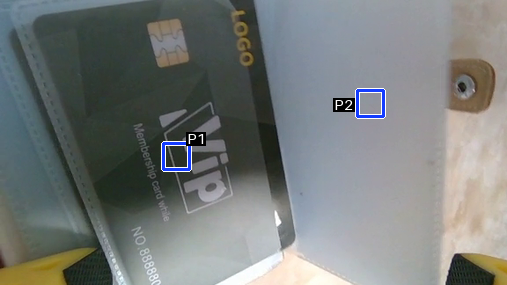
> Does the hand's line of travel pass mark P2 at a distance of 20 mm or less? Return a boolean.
False
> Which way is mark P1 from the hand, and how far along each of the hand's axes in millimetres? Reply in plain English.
Mark P1 is 29 mm to the left, 25 mm up and 17 mm forward.
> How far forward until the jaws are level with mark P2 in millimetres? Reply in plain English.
Mark P2: 15 mm.
